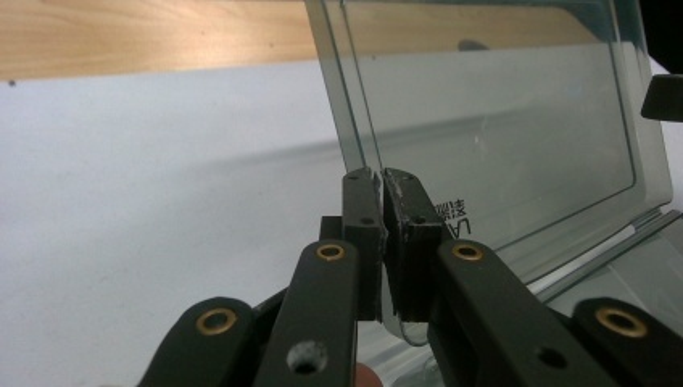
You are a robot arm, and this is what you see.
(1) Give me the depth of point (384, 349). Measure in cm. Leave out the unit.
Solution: 14.2
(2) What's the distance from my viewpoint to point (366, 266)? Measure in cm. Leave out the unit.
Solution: 8.1
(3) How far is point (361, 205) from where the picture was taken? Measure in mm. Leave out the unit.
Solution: 91
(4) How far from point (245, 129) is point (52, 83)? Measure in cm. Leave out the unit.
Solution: 9.1
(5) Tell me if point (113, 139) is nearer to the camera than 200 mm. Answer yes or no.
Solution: Yes.
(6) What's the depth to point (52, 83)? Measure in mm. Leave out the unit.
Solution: 164
